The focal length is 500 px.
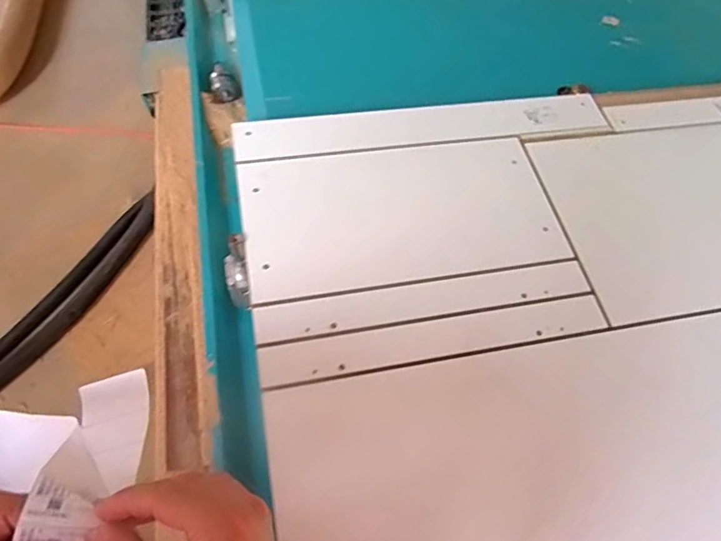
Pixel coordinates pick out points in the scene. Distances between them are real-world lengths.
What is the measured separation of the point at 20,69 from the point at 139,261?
1014 mm

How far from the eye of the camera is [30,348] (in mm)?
1402

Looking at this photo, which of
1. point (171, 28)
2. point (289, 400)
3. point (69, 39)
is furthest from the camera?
point (69, 39)

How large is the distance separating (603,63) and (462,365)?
79.9cm

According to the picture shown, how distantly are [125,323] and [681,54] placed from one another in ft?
5.177

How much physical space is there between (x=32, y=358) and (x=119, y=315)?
0.245m

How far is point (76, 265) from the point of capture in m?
1.552

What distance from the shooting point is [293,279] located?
644 mm

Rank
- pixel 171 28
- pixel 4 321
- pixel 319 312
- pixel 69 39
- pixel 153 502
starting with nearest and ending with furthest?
1. pixel 153 502
2. pixel 319 312
3. pixel 4 321
4. pixel 171 28
5. pixel 69 39

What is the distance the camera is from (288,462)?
1.678ft

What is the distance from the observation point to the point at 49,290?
60.02 inches

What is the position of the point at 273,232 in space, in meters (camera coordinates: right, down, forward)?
(-0.119, -0.052, 0.681)

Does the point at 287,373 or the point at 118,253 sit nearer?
the point at 287,373

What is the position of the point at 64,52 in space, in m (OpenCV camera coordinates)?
(-1.218, -0.896, 2.058)

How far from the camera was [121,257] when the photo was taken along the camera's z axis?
61.93 inches

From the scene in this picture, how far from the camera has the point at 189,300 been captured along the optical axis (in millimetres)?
1096

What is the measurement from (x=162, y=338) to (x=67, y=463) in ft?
2.502

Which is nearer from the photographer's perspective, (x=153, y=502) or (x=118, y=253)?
(x=153, y=502)

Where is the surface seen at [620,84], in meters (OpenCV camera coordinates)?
(0.528, -0.379, 1.016)

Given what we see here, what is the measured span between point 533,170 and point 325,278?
377 millimetres

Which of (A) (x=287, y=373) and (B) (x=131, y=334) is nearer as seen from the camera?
(A) (x=287, y=373)

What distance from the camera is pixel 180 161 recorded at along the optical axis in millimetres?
1274

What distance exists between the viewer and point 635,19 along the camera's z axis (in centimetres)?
109.2
